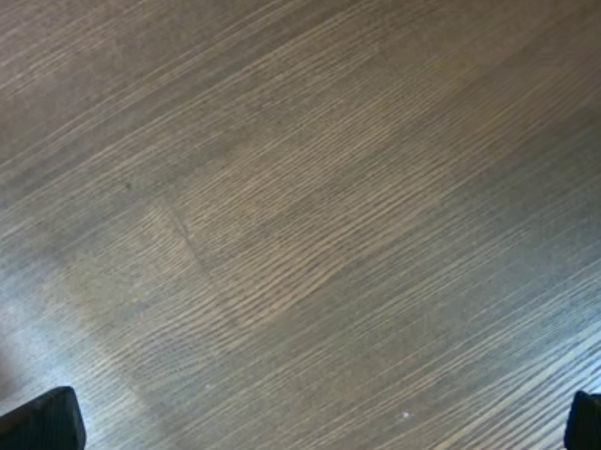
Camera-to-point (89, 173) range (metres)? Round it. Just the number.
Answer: 0.32
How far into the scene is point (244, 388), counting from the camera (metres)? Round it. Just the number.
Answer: 0.31
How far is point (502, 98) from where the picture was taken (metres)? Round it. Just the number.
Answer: 0.31
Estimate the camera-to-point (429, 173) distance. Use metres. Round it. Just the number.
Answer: 0.31
